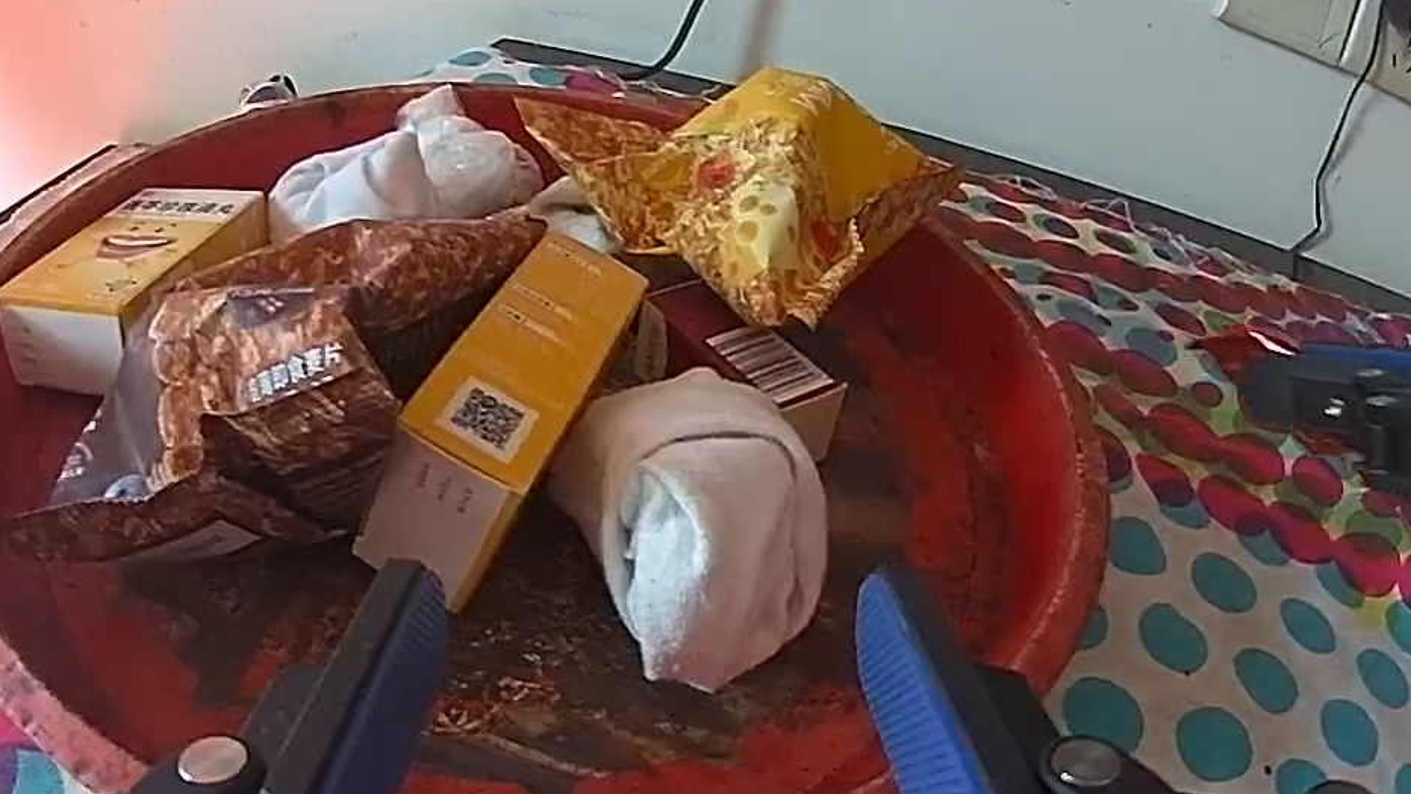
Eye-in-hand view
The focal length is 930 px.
1. To move the brown snack bag at column 268, row 390 closer to the middle of the picture, which way would it have to go, right or left?
right
2. Sweeping sideways from the photo's centre, which direction gets you to the polka-dot cloth at column 1346, row 693 before you hit the edge, left or right?
right
